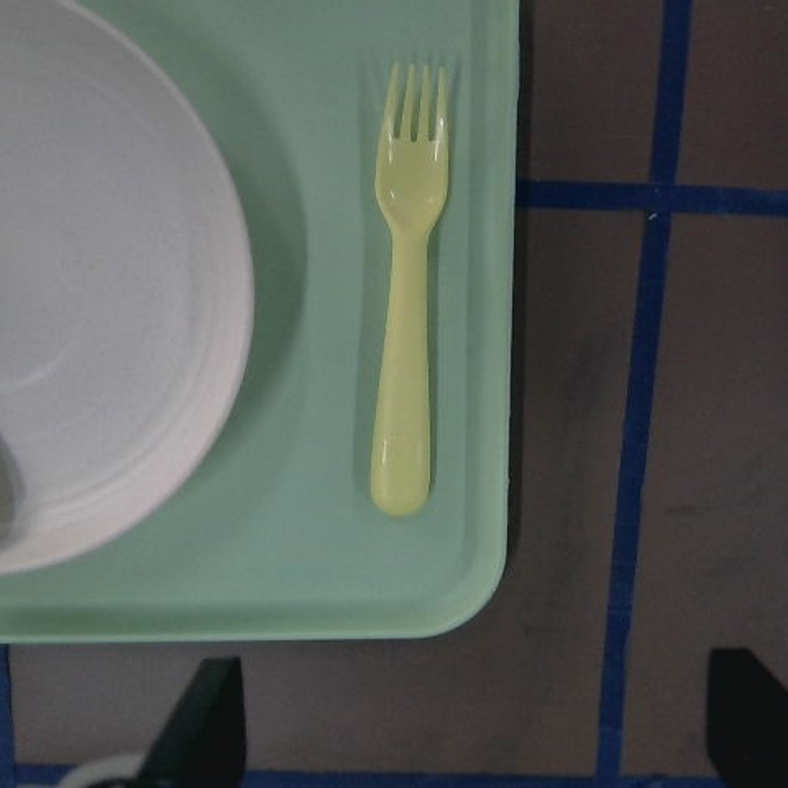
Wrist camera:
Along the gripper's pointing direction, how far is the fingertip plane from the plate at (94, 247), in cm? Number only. 11.7
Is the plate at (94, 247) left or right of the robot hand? left
